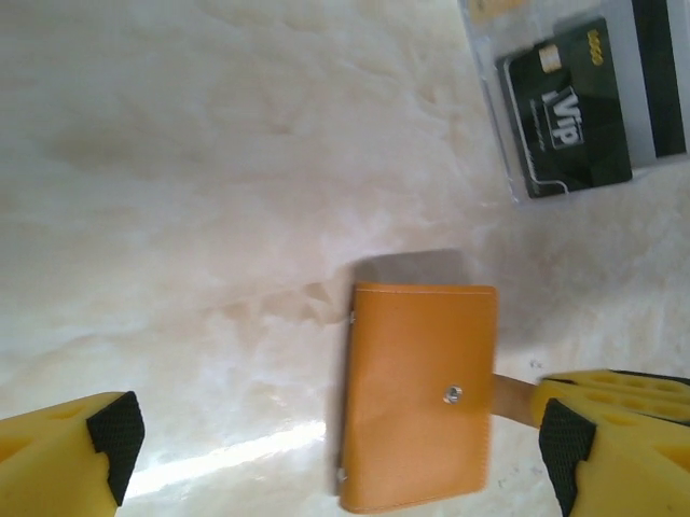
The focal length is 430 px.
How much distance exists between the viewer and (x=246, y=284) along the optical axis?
17.1 centimetres

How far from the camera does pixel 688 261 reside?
1.324ft

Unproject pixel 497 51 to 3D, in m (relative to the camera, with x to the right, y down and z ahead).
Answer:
(0.088, -0.116, 0.231)

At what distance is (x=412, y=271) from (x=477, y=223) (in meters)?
0.054

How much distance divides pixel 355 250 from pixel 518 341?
139mm

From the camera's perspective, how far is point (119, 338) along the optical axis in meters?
0.147

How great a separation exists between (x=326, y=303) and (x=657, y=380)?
155mm

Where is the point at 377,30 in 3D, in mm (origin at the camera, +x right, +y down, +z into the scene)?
(19, -108, 197)

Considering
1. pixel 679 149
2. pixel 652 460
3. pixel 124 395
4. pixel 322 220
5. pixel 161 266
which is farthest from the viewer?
pixel 679 149

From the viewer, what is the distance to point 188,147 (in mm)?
156

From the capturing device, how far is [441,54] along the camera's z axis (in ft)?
0.718

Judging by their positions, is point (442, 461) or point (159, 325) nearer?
point (159, 325)

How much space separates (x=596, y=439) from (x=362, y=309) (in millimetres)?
118

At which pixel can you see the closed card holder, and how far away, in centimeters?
(415, 393), 19.4 centimeters

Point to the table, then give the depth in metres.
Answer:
(195, 194), 0.158 metres

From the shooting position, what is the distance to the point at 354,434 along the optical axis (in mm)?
187

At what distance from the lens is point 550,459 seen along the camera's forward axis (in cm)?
9.0

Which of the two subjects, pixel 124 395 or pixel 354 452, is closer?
pixel 124 395

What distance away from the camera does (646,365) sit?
368 mm
